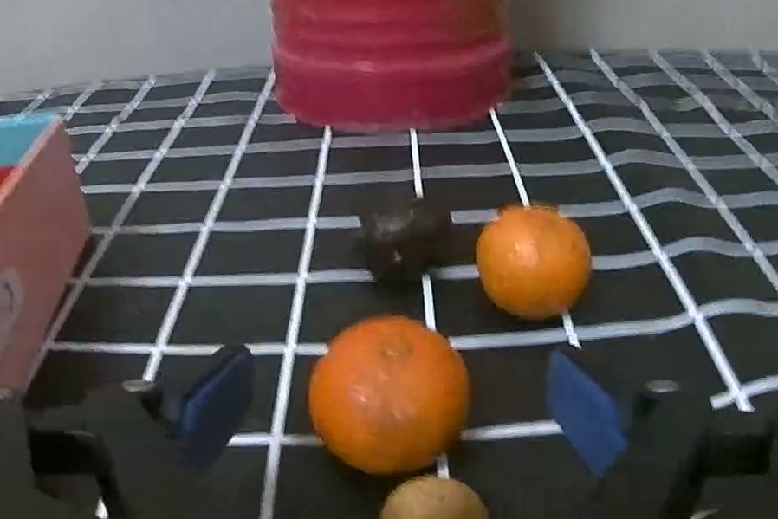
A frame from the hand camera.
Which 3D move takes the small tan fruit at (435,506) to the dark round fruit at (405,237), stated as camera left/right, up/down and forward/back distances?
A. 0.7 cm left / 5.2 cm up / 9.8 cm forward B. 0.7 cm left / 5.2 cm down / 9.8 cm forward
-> A
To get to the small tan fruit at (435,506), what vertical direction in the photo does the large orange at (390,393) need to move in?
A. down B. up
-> A
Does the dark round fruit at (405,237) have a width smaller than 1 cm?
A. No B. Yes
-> A
